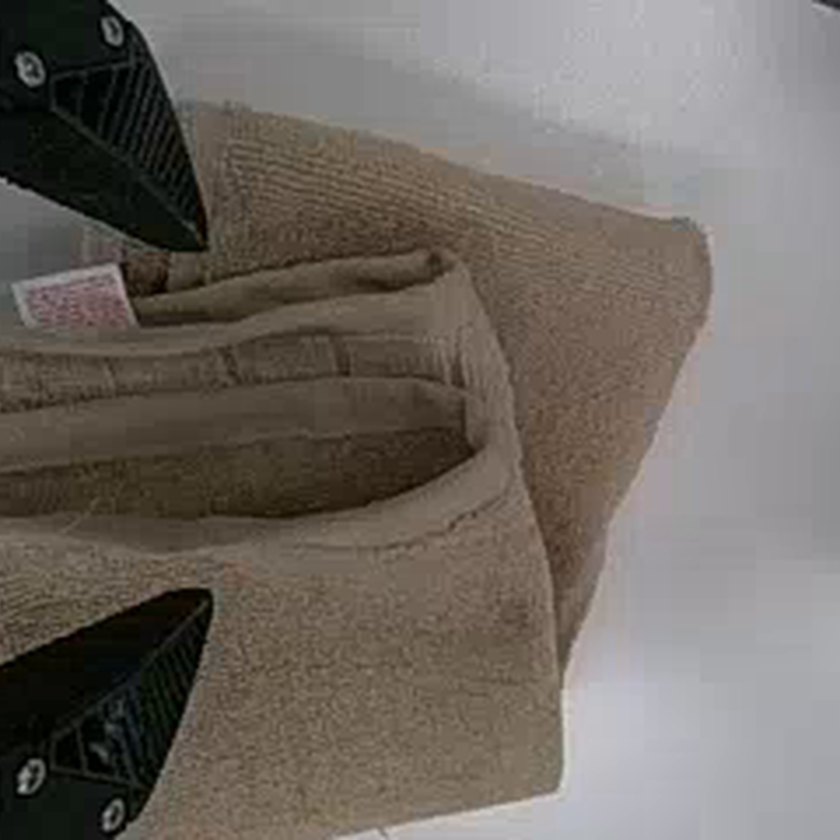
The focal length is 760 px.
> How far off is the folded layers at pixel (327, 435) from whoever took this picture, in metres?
approximately 0.221m
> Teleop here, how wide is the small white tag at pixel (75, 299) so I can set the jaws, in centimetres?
approximately 1.4cm
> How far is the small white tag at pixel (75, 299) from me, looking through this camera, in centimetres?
approximately 19.5cm
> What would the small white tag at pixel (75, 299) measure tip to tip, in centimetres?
approximately 2.7cm
